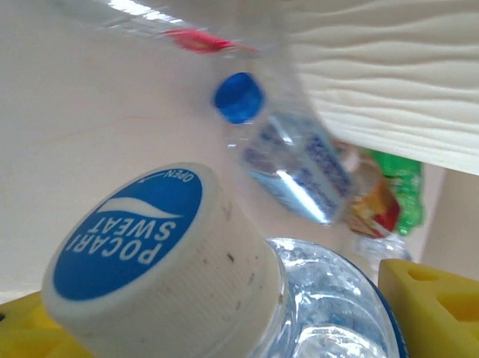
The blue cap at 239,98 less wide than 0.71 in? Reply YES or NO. NO
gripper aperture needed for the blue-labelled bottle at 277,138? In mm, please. Around 66 mm across.
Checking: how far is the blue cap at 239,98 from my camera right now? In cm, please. Approximately 21.5 cm.
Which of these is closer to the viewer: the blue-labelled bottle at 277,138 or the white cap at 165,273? The white cap is in front.
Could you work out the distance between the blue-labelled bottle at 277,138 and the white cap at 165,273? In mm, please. Around 191 mm, point to point.
